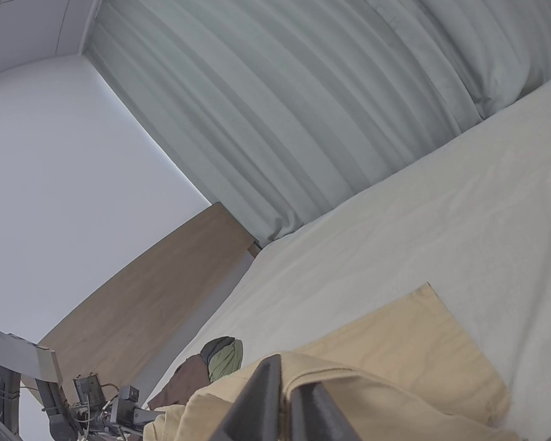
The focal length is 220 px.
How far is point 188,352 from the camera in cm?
76.5

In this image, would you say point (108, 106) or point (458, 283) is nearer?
point (458, 283)

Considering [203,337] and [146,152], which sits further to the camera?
[146,152]

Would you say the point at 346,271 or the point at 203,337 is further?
the point at 203,337

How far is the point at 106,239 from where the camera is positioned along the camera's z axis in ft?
3.287

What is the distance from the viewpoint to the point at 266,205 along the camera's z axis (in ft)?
4.572

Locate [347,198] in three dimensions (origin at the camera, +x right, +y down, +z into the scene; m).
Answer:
(0.397, -0.126, 1.178)

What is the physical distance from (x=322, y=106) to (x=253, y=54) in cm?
45.3

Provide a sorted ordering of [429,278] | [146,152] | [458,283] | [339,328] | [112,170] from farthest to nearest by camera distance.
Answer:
[146,152], [112,170], [339,328], [429,278], [458,283]

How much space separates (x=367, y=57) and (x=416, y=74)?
22.7 cm

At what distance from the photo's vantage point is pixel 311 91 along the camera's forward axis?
972 millimetres

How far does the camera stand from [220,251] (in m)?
1.347

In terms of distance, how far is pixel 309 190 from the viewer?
4.133 ft

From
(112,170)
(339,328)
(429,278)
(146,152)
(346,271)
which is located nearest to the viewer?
(429,278)

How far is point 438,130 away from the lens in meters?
0.834

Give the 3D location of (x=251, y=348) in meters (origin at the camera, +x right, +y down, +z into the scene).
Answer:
(-0.069, 0.349, 0.534)

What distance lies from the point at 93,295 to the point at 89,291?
76 millimetres

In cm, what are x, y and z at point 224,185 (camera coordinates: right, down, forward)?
(-33.9, -23.0, 142.0)

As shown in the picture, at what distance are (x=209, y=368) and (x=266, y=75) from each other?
1.277 metres

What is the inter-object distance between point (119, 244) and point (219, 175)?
74.2 centimetres

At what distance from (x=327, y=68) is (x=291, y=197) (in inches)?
28.32

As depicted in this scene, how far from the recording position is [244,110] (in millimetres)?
1169

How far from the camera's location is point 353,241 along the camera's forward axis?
26.63 inches
